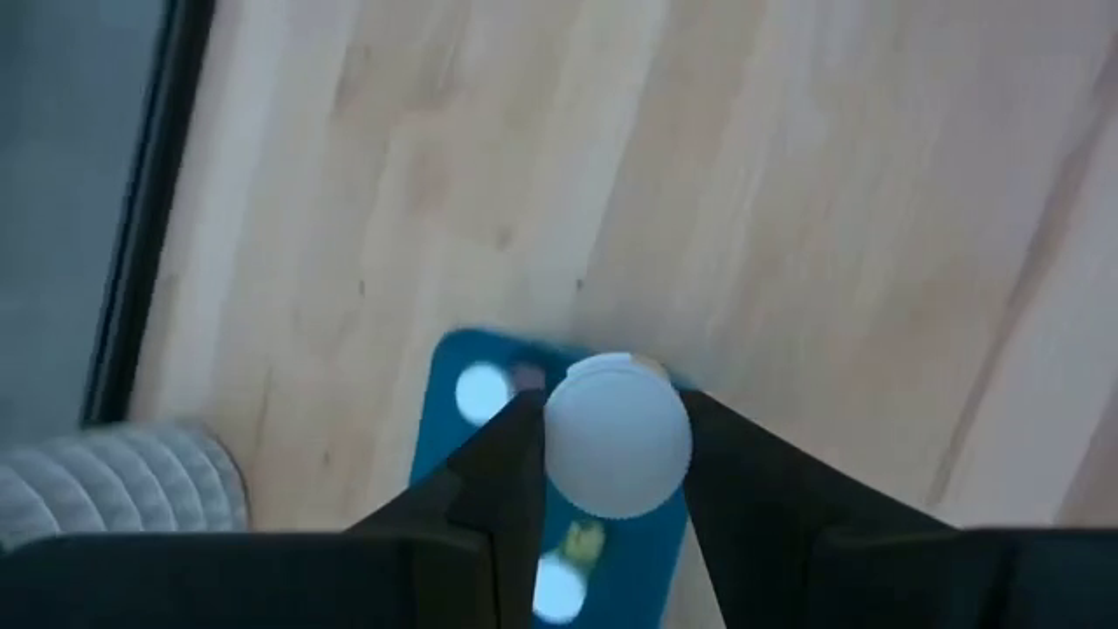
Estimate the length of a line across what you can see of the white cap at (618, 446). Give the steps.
Real size ≈ 2.8 cm
Edge pixels: (618, 353), (618, 518)
Size in the image = 518 - 353 = 165 px
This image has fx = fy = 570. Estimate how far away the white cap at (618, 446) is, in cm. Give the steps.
Depth = focal length · real size / size in the image = 570 · 2.8 / 165 = 9.7 cm
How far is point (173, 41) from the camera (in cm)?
36.1
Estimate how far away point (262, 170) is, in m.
0.363
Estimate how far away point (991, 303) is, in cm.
24.7
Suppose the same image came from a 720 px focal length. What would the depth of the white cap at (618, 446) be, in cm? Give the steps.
Depth = focal length · real size / size in the image = 720 · 2.8 / 165 = 12.2 cm
